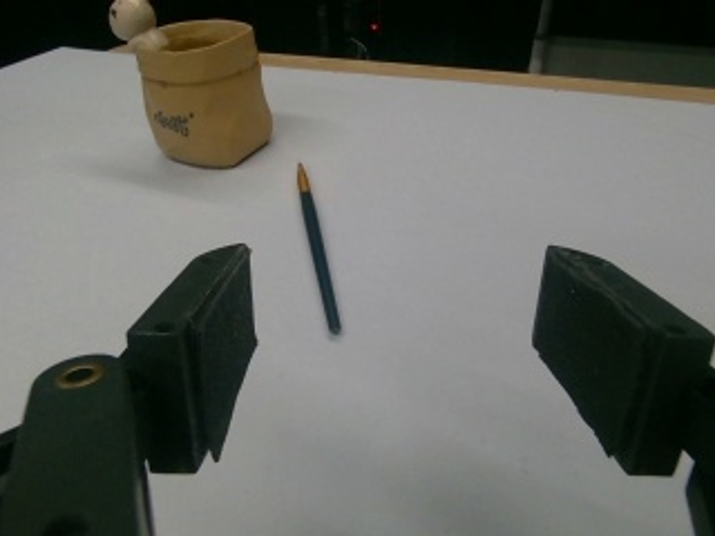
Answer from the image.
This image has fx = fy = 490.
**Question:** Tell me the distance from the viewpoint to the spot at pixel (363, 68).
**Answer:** It's 0.530 meters away.

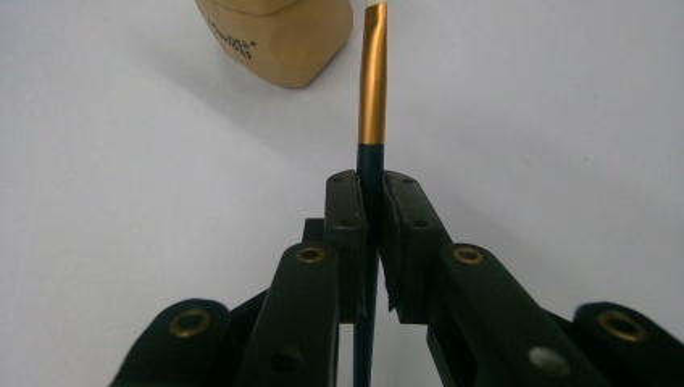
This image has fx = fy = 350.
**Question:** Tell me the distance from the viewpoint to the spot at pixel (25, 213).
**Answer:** It's 0.200 meters away.

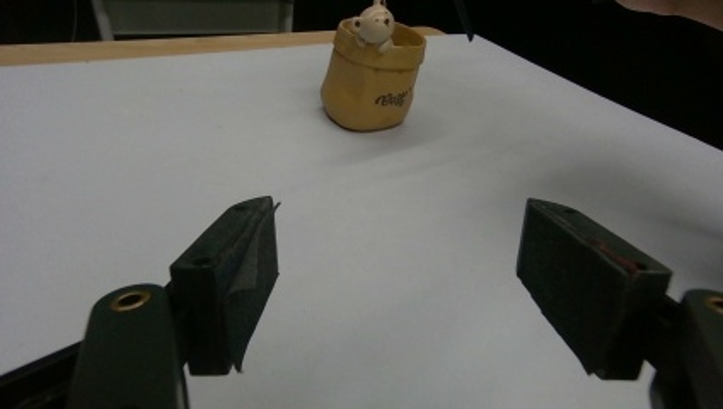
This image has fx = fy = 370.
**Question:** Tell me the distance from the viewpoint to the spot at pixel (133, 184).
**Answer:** It's 0.238 meters away.

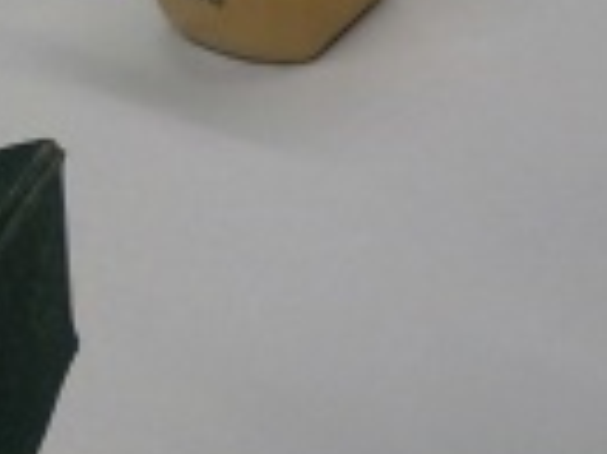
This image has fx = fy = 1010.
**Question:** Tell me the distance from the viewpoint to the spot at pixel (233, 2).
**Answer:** It's 0.317 meters away.

